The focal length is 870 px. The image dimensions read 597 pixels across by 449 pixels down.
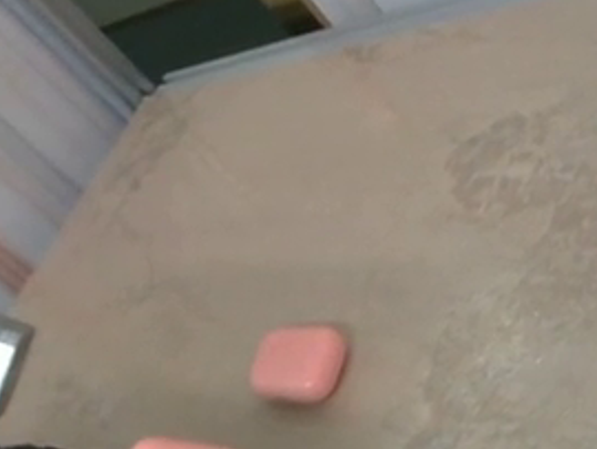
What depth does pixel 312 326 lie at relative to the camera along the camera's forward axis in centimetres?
52.6

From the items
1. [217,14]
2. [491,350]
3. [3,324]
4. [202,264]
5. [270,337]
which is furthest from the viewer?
[217,14]

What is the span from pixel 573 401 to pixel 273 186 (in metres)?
0.317

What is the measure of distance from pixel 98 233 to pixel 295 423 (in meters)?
0.362

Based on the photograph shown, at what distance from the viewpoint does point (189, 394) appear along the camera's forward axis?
0.585 meters

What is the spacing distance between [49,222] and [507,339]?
607 mm

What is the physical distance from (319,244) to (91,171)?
1.500ft

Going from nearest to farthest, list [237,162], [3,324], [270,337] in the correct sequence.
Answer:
[3,324]
[270,337]
[237,162]

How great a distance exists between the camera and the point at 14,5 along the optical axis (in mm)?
904

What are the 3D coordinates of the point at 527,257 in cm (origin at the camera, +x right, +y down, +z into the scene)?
(12.0, 1.6, 48.7)

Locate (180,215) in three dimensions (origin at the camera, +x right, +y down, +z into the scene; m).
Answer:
(-0.101, -0.008, 0.740)

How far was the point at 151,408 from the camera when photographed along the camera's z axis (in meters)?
0.601

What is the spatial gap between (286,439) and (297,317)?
8.5 cm

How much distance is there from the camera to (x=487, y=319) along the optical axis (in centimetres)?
47.7

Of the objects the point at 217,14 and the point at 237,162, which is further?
the point at 217,14

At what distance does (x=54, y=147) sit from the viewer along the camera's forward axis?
94.0 centimetres

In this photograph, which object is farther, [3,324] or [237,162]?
[237,162]

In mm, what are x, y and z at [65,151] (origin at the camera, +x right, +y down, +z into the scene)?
(-261, -81, 951)

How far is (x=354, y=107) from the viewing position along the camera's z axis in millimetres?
681

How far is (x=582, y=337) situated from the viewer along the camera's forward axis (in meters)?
0.437

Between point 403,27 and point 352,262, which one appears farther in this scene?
point 403,27

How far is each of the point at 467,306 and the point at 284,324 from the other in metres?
0.130

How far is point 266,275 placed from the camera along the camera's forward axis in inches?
24.22
